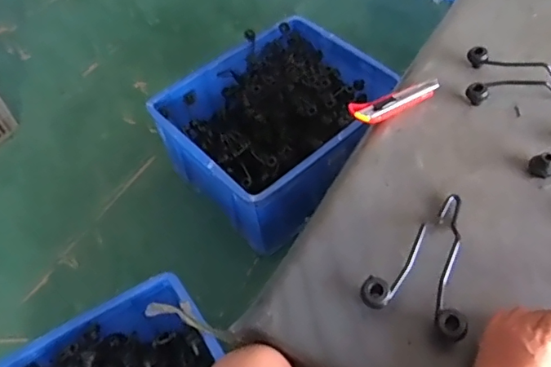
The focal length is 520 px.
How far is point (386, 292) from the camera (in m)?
0.615
